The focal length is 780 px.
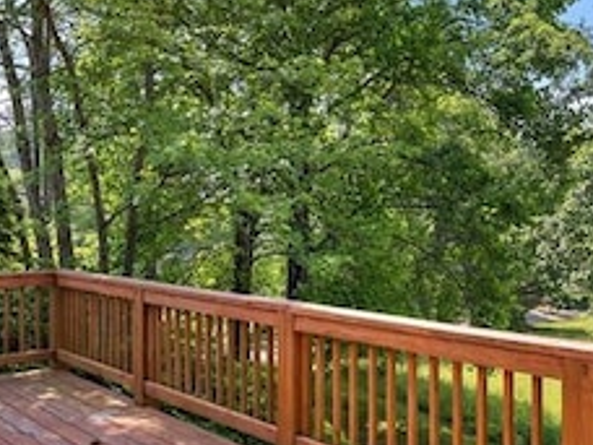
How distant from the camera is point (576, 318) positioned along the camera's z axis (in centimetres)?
650

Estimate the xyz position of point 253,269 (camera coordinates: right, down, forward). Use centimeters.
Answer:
(-46, 54, 908)

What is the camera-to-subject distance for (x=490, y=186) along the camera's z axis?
8.25m

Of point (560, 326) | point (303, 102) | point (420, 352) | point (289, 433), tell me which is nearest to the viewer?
point (420, 352)

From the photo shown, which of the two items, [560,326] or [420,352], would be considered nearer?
[420,352]

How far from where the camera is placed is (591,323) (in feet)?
20.3

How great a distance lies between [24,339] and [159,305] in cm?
195

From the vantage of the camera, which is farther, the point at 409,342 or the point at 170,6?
the point at 170,6

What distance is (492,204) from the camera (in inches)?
325

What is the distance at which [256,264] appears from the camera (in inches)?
348

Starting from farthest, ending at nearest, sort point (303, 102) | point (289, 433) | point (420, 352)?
point (303, 102)
point (289, 433)
point (420, 352)

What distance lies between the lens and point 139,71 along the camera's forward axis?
25.3 ft

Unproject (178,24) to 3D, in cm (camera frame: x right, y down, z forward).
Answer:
(-111, -192, 766)

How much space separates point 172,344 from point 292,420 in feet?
4.38

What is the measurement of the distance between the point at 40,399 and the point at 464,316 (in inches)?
191

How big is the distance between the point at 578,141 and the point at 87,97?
4.87 metres

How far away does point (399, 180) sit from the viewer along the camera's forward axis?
8.49 metres

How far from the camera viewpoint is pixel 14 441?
14.7 feet

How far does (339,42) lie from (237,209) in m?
2.47

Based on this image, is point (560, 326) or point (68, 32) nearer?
point (560, 326)

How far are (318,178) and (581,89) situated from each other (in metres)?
2.80

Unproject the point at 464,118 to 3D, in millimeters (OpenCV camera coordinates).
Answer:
(1901, -1167, 8521)

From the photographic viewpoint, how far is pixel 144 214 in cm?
820
